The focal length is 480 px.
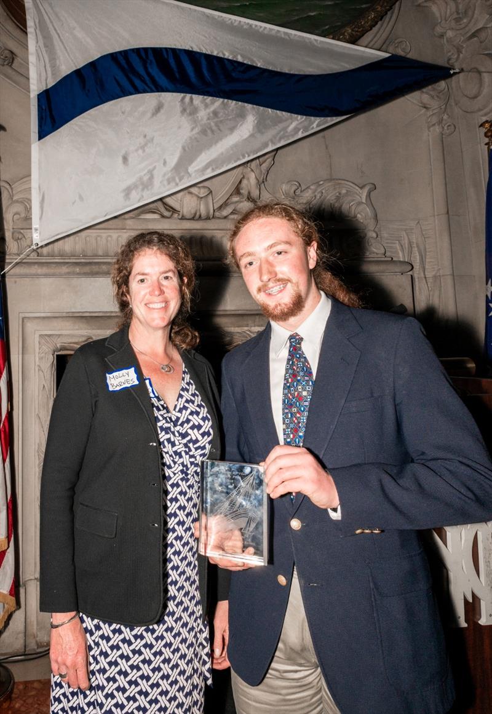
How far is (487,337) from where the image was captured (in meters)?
4.26

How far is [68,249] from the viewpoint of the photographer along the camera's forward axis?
421 cm

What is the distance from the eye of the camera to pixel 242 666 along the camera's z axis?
159 cm

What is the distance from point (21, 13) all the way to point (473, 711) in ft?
19.6

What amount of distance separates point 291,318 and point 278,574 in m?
0.84

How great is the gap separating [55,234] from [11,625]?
3203 millimetres

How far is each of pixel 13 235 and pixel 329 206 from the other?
9.51 ft

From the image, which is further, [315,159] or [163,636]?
[315,159]

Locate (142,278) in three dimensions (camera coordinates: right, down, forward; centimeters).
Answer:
(-45, -34, 208)

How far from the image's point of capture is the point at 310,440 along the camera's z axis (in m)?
1.43

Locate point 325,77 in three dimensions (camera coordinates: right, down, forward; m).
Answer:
(0.68, -2.41, 4.09)

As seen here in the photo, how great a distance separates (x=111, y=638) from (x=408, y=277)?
399 centimetres

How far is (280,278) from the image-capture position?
1660mm

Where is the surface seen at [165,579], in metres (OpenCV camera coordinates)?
(-0.31, 0.85, 1.82)

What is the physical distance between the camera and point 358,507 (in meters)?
1.26

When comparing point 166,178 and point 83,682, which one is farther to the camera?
point 166,178

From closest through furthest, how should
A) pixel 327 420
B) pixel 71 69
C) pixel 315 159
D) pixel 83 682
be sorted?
pixel 327 420
pixel 83 682
pixel 71 69
pixel 315 159

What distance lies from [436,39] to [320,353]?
486 cm

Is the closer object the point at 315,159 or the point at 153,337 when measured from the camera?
the point at 153,337

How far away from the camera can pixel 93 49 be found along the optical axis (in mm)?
3693

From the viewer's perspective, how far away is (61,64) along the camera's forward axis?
3619mm

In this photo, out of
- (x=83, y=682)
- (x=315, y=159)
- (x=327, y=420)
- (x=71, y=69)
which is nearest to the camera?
(x=327, y=420)

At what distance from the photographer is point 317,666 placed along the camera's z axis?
157 centimetres
